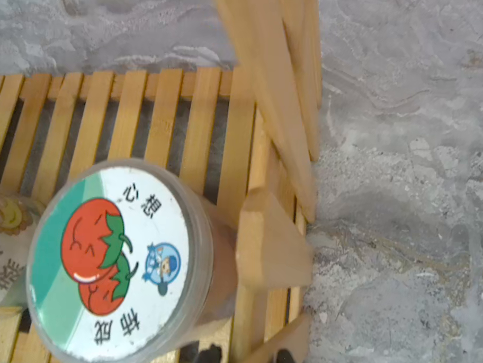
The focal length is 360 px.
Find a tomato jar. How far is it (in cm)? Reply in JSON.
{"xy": [132, 260], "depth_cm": 15.0}
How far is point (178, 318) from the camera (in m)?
0.142
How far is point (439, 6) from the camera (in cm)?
26.7
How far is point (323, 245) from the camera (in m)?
0.238
